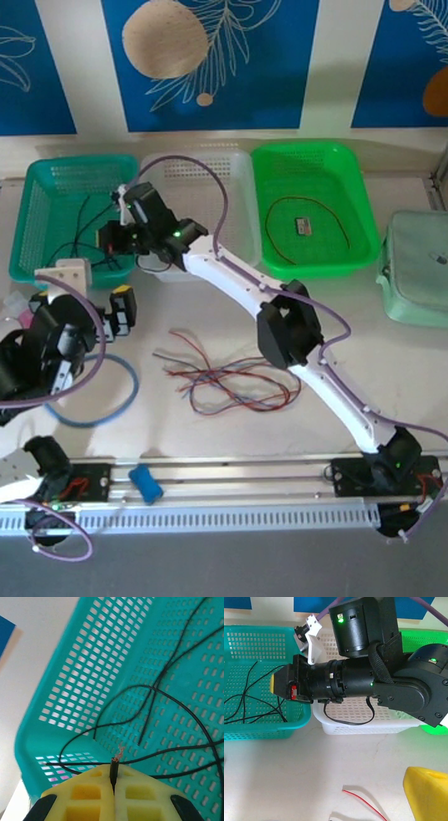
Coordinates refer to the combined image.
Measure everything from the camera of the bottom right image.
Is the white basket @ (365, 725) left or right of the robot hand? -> right
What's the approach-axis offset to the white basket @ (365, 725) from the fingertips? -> about 22.1 cm
